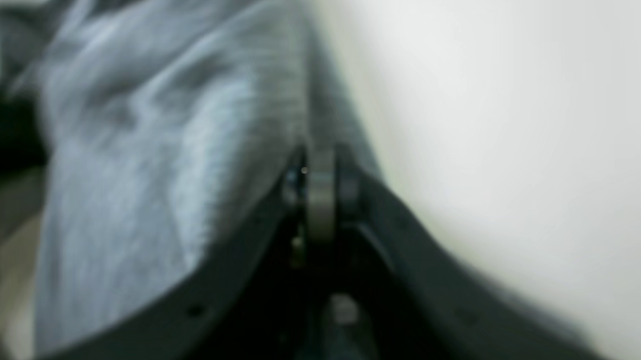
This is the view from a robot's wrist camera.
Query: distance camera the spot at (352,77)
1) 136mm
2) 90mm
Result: 1
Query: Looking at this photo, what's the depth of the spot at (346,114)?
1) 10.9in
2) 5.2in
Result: 2
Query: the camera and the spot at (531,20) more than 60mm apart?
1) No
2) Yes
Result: 2
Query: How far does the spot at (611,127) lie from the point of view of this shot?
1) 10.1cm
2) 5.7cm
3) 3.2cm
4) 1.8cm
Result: 1
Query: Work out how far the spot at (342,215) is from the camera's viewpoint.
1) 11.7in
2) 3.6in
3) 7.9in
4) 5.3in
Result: 2
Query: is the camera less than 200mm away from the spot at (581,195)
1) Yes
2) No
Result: 1
